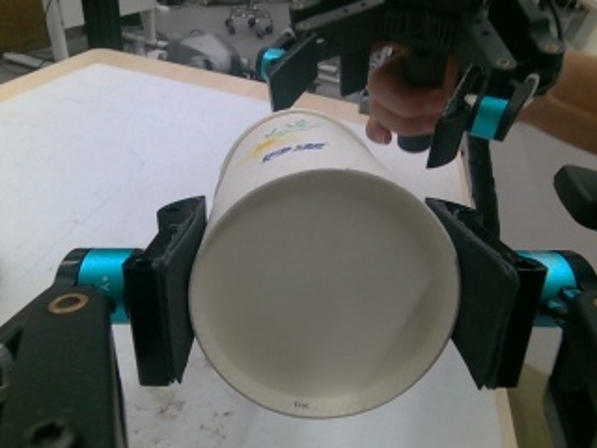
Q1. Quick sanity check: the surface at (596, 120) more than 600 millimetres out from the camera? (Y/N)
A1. N

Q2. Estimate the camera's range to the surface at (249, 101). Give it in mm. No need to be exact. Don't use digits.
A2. Five hundred twenty-nine millimetres

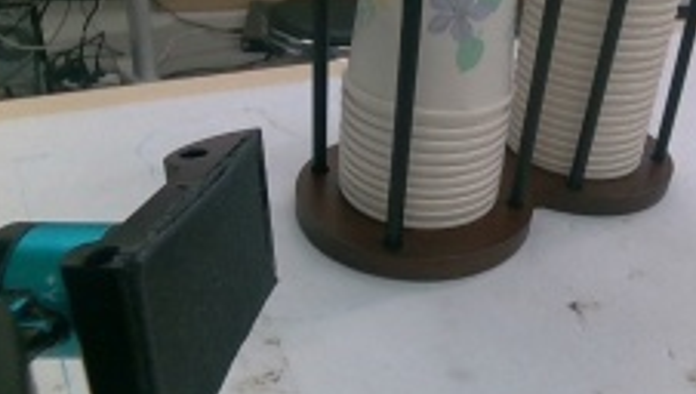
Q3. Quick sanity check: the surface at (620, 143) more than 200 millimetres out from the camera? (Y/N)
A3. Y

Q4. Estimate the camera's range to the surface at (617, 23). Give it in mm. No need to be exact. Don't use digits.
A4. Two hundred sixty-one millimetres

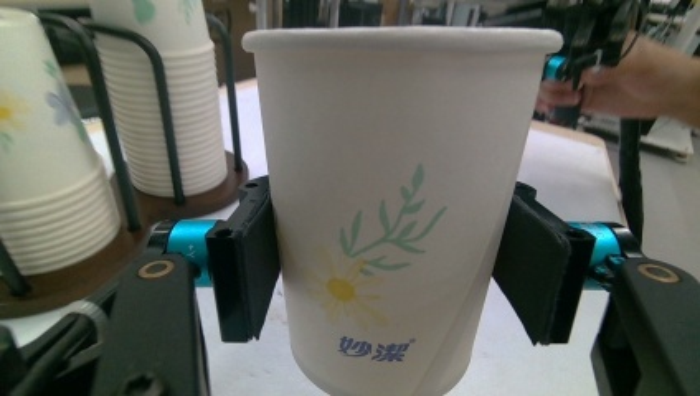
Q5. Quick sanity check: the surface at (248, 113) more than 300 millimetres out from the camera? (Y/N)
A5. Y

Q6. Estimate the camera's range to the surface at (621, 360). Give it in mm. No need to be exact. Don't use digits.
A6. Sixty-two millimetres

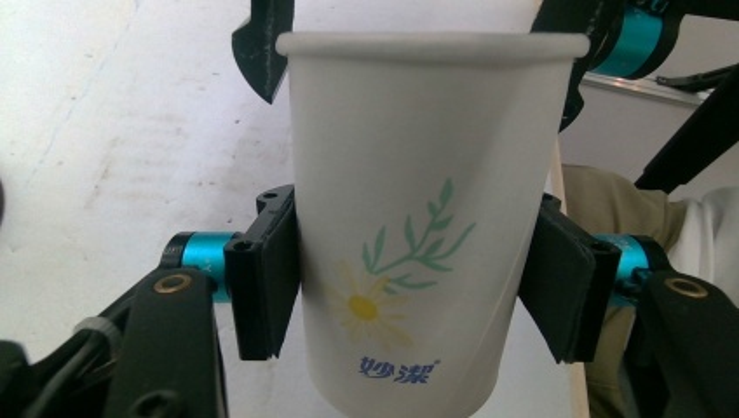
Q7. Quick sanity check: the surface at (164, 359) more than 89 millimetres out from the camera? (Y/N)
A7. N

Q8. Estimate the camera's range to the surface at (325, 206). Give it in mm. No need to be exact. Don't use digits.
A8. Seventy-two millimetres

